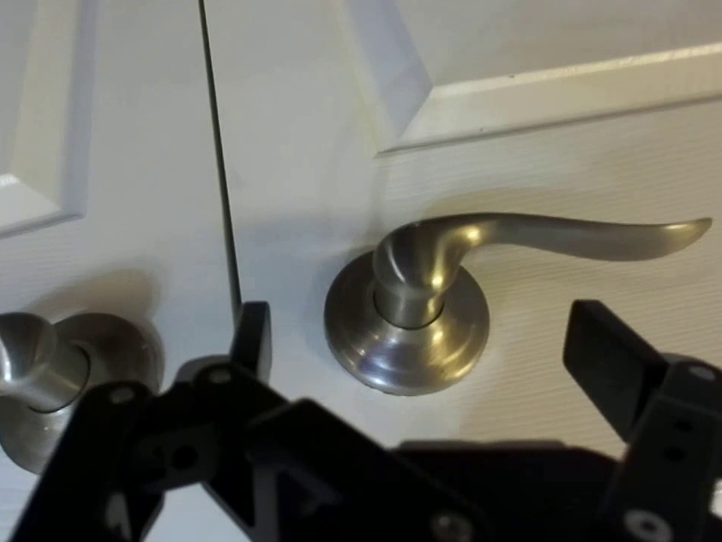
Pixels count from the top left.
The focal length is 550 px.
[request] Depth of the point at <345, 43> minus depth of the point at <578, 170>?
[reply] Just about 2.3 in.
[request] I'd like to know which is nearer the camera: the point at <465, 67> or the point at <690, 278>.
[reply] That's the point at <690, 278>.
[request] Checking: how far is the point at <623, 53> from my camera right now?
[reply] 12.3 in, roughly.
